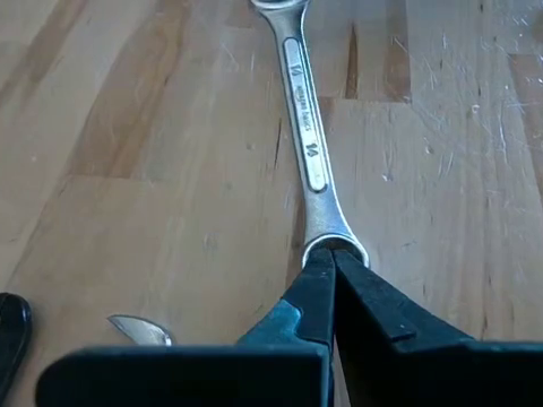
I need to know which of the point at [17, 271] and the point at [445, 328] is farther from the camera.
the point at [17, 271]
Tell me which of the point at [407, 315] and the point at [270, 83] sits nearer to the lens.
the point at [407, 315]
distance from camera to the long silver combination wrench at [306, 113]? Roughly is fine.
145mm
Range to the point at [148, 72]? Roughly is fine.
164mm
distance camera the point at [517, 269]
Roughly is fine.
113mm
Quick one: depth of the point at [37, 192]? Roughly is fine.
140mm
how far away is the long silver combination wrench at [306, 113] from the point at [270, 83]
Roughly is fine.
24mm
